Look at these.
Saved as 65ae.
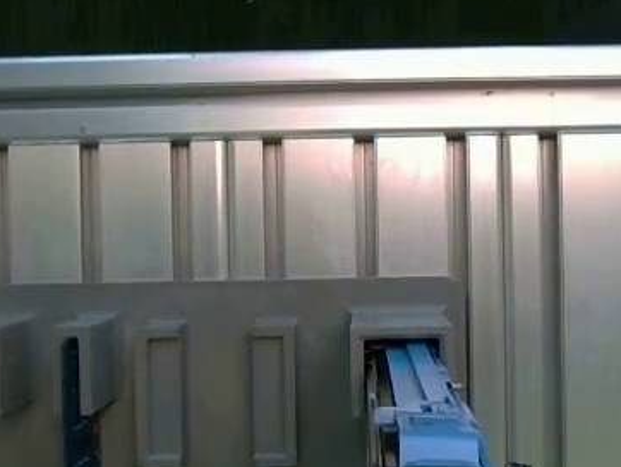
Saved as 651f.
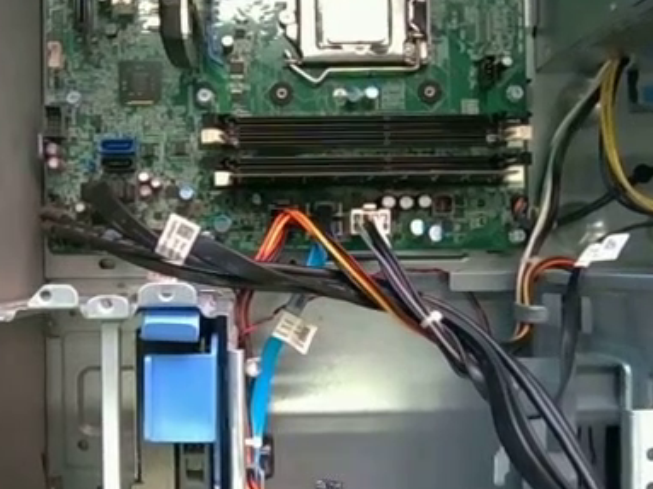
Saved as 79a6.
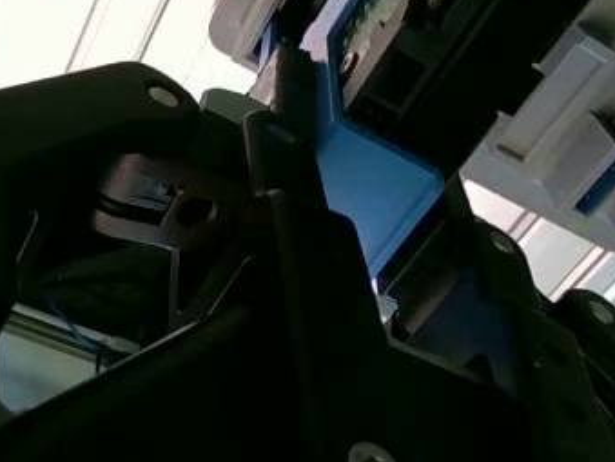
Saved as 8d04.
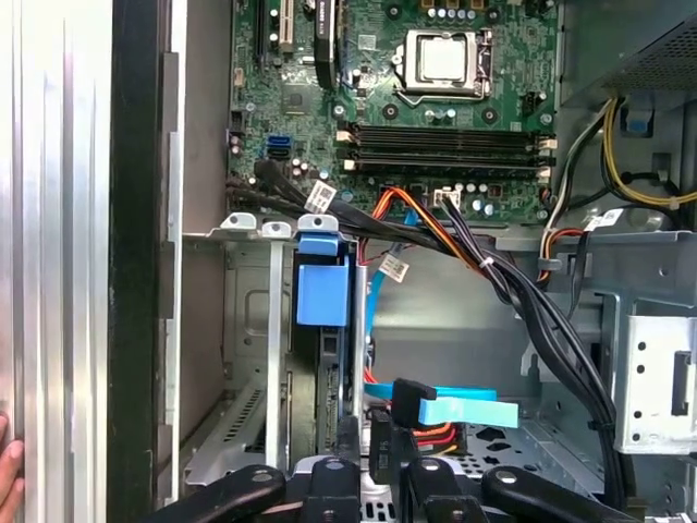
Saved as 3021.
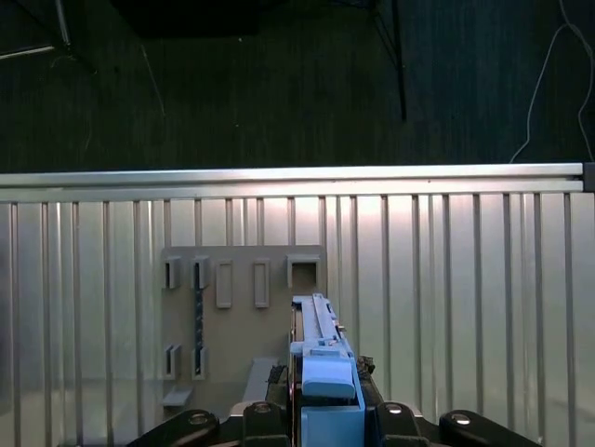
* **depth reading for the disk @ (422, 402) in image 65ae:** 17.5 cm
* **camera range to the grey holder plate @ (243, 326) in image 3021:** 45.8 cm
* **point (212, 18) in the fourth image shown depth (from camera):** 27.8 cm
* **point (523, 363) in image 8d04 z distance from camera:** 28.9 cm
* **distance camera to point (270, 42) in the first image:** 108.9 cm
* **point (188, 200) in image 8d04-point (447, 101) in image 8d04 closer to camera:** point (188, 200) in image 8d04
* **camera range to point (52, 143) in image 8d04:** 33.7 cm
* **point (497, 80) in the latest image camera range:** 130.1 cm
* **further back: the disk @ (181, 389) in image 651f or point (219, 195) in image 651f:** point (219, 195) in image 651f
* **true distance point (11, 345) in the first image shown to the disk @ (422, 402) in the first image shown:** 18.4 cm
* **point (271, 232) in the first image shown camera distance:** 29.6 cm
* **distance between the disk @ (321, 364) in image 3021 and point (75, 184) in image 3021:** 45.8 cm
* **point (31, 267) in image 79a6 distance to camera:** 9.5 cm
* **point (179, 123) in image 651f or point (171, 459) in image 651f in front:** point (171, 459) in image 651f
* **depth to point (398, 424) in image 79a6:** 7.2 cm
